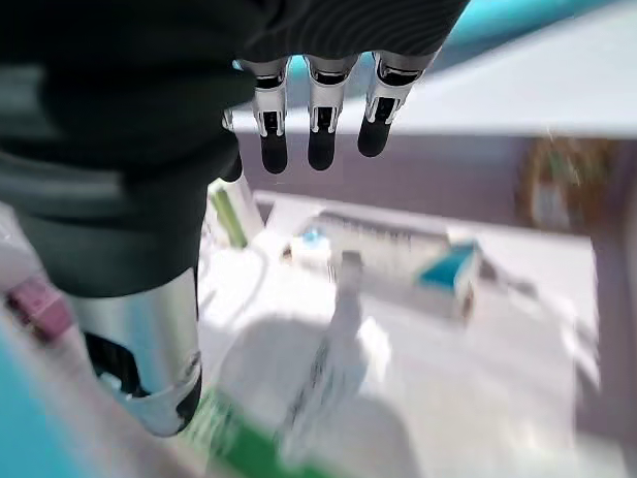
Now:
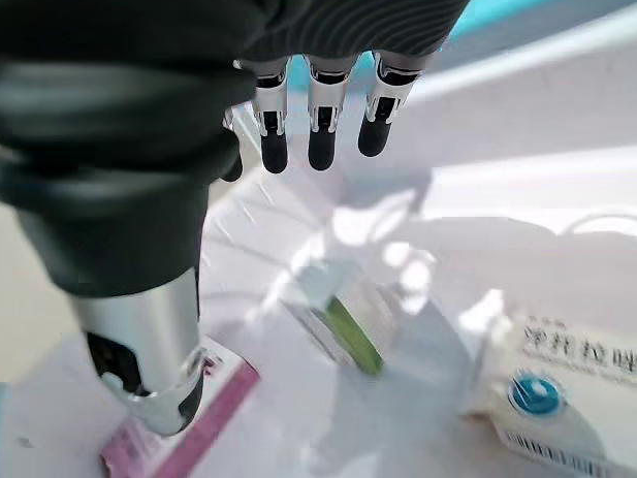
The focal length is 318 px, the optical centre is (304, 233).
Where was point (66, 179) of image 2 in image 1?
on the gripper
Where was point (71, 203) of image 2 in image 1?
on the gripper
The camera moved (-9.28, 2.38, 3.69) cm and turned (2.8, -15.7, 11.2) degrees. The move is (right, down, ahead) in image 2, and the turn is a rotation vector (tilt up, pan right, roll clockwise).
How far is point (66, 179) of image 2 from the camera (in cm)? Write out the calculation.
Match in image 1: it moves with the camera, so can't triangulate
Depth by eye ≈ 4.8 cm
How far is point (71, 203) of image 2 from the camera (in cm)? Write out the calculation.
Match in image 1: it moves with the camera, so can't triangulate
Depth by eye ≈ 4.8 cm
